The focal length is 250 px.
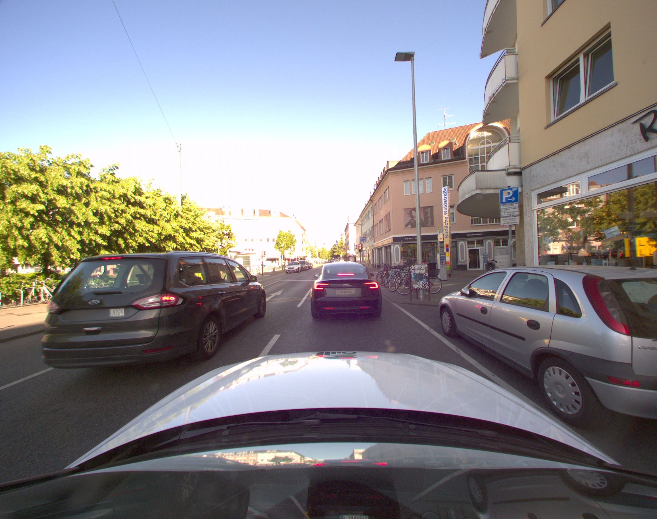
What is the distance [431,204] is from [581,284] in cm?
2558

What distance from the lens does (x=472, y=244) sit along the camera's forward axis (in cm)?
2495

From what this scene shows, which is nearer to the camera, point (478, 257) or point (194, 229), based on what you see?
point (194, 229)

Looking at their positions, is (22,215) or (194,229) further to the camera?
(194,229)

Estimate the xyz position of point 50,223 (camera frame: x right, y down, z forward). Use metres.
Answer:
(-12.38, -1.52, 10.78)

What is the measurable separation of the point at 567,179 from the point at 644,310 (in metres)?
6.79

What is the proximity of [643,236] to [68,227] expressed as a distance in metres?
20.2

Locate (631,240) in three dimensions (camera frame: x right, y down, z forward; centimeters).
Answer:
(694, -39, 571)

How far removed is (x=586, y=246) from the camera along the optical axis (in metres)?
6.63

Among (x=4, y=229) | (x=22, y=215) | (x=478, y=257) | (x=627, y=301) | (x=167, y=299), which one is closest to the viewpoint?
(x=627, y=301)

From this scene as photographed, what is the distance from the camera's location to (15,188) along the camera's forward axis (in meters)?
9.66

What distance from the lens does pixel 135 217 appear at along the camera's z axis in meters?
15.0

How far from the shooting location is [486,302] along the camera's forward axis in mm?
3452

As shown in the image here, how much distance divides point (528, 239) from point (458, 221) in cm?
1798

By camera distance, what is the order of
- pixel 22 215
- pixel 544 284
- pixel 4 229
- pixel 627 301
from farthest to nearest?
pixel 22 215 → pixel 4 229 → pixel 544 284 → pixel 627 301

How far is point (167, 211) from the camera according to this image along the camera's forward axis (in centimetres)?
1758

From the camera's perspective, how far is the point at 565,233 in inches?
322

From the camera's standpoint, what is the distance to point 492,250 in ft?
78.4

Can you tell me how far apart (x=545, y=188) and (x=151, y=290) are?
1035cm

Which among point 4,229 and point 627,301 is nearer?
point 627,301

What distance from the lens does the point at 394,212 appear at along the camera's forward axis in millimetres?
27289

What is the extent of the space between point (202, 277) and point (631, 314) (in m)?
5.00

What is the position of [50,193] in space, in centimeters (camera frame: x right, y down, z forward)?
(-1222, -274, 1062)
